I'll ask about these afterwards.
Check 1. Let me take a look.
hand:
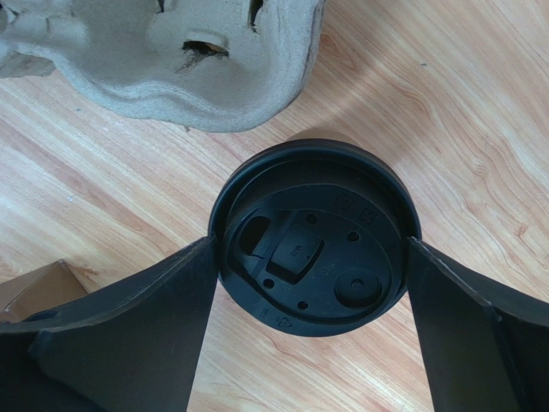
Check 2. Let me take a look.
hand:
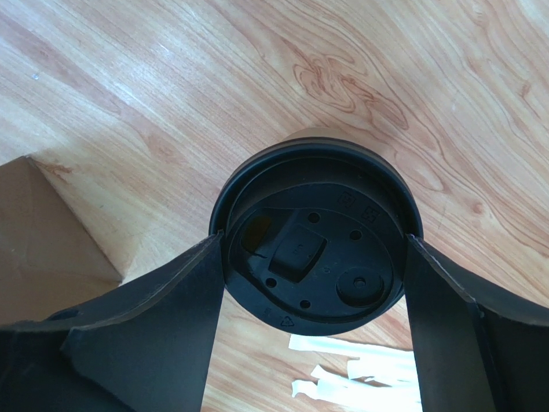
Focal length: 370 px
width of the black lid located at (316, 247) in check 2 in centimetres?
7.6 centimeters

